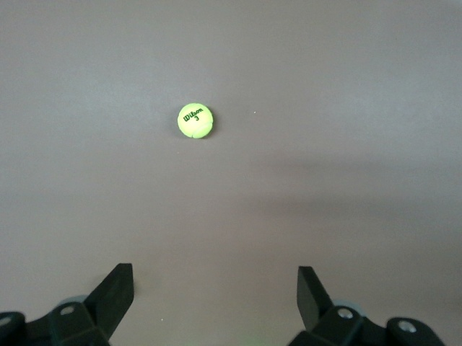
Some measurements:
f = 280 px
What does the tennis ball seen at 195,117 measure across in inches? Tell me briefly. The tennis ball seen at 195,117 has a width of 2.6 inches.
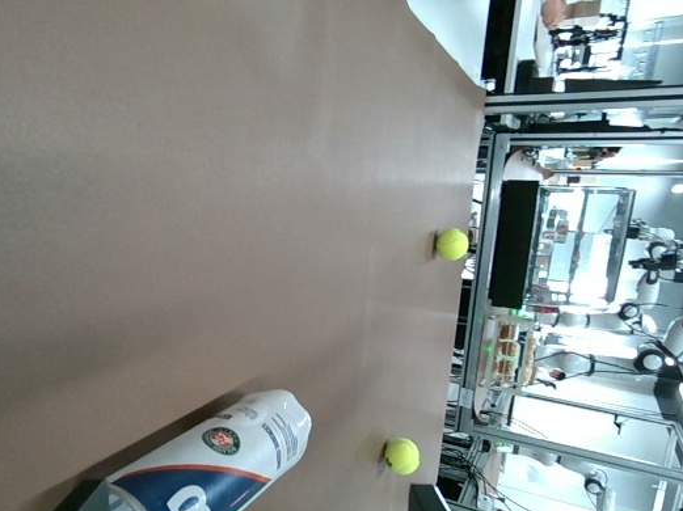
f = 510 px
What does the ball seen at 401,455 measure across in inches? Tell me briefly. The ball seen at 401,455 has a width of 2.6 inches.
